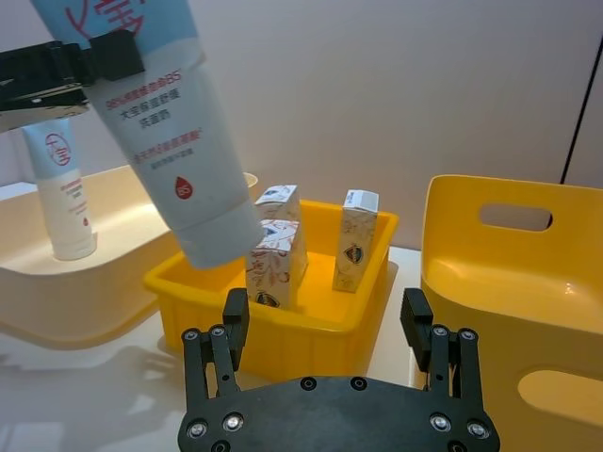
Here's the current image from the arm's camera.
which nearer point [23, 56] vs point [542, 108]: point [23, 56]
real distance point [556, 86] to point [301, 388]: 441 mm
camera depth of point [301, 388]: 117 mm
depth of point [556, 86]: 396 mm
